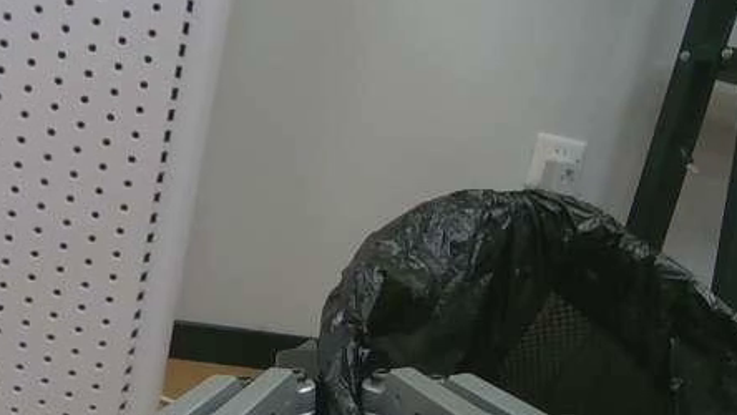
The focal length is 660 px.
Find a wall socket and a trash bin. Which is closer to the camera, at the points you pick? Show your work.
Wall socket: at (555, 170), depth ≈ 98.2 cm
Trash bin: at (525, 289), depth ≈ 29.2 cm
Comparison: 29.2 < 98.2
Closer: trash bin
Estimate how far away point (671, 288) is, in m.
0.284
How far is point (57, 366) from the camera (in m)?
0.438
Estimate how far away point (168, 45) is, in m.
0.405
